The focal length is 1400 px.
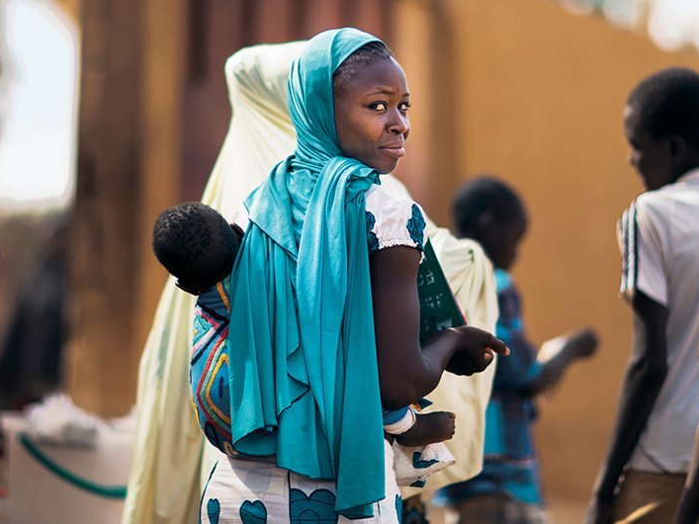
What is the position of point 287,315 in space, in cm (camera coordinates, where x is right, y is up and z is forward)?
(-12, -11, 281)

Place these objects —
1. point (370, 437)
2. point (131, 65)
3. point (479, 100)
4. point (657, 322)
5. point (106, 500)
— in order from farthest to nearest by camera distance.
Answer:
1. point (479, 100)
2. point (131, 65)
3. point (106, 500)
4. point (657, 322)
5. point (370, 437)

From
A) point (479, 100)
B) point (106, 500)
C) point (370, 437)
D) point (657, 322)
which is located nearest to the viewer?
point (370, 437)

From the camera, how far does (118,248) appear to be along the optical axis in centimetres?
819

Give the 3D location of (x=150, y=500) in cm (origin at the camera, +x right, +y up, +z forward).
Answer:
(-54, -65, 383)

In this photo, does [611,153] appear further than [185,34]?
Yes

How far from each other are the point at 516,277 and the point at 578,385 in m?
1.08

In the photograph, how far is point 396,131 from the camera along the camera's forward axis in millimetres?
2942

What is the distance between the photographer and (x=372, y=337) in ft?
9.05

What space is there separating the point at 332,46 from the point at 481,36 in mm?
8212

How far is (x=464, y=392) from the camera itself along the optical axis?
402 centimetres

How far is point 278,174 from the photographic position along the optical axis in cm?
300

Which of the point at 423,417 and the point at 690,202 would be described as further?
the point at 690,202

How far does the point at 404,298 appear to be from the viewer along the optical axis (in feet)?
9.14

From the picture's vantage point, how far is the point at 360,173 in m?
2.84

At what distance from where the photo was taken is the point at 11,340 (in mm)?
15950

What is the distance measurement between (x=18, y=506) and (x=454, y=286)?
224cm

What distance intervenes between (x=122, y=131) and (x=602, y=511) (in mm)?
4966

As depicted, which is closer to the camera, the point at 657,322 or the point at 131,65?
the point at 657,322

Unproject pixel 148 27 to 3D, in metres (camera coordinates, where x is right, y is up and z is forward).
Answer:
(-1.20, 1.40, 8.38)

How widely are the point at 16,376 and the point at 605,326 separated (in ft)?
23.5

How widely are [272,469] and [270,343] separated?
0.82 ft

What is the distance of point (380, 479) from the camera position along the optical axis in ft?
8.92
